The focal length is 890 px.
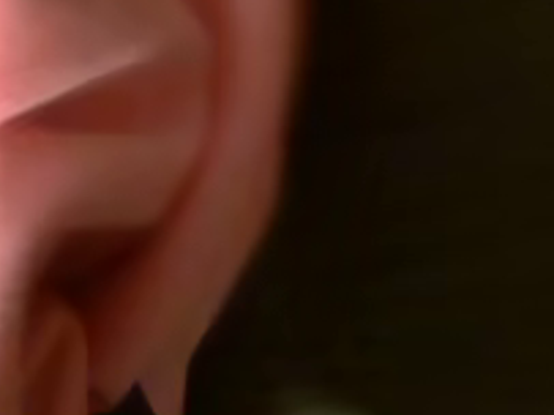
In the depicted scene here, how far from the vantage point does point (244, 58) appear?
8.9 cm

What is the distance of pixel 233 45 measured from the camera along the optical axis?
88mm

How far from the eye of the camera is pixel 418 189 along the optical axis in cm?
8.7

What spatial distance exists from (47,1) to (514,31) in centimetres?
4.1

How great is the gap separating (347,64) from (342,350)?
29 mm

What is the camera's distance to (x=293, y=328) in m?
0.10

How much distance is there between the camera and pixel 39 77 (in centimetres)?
8.2

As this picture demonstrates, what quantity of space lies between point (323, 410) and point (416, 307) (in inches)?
0.65

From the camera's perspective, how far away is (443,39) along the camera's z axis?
0.269 ft

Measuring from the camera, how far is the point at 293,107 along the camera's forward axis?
0.09m

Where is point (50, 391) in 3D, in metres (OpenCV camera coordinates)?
(-0.021, 0.017, 0.081)

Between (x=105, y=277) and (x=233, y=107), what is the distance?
21mm

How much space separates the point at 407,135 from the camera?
0.09m

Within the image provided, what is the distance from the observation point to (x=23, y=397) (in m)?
0.08

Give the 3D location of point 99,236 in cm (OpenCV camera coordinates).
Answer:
(-1.7, 0.3, 8.6)

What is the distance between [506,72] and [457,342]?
0.084ft

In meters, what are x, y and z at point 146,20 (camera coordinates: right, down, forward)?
(-0.013, -0.018, 0.086)
